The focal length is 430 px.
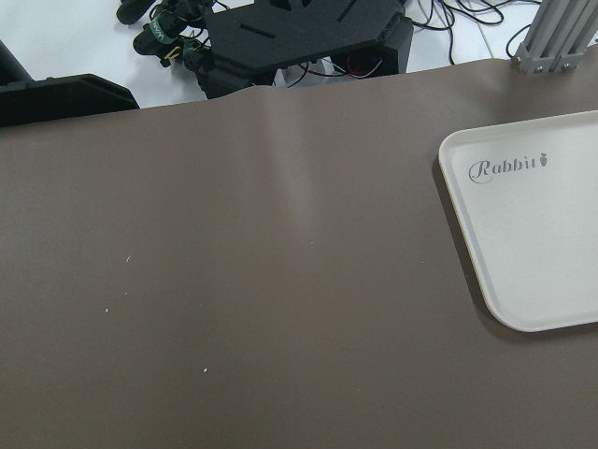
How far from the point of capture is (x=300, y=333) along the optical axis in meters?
0.403

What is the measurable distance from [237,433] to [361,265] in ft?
0.616

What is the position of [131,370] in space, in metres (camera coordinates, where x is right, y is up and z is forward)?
(-0.155, -0.132, 0.399)

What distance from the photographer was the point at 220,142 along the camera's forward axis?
507 millimetres

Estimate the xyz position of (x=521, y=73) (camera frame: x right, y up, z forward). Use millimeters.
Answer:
(265, 183, 518)

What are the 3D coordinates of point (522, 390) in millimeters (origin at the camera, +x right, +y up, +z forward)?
(189, -139, 368)

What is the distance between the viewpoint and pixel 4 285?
447mm

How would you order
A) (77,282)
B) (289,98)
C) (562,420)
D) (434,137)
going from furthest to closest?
(289,98)
(434,137)
(77,282)
(562,420)

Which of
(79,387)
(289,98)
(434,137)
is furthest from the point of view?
(289,98)

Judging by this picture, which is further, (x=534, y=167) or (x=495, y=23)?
(x=495, y=23)

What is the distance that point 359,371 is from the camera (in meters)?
0.384

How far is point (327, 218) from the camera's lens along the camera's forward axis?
45.4 cm

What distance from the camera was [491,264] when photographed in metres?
0.417

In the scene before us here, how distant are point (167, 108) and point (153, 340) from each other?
0.932ft

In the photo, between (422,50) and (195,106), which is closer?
(195,106)

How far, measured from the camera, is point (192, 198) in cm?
47.6

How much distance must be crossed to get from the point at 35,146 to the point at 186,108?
7.36 inches

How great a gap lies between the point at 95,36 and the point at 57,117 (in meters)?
0.298

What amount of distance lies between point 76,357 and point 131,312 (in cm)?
6.3

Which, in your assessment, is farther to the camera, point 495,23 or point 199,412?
point 495,23

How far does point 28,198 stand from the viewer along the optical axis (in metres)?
0.492

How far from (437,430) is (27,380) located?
0.371 metres

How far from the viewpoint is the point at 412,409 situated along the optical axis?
0.368 meters
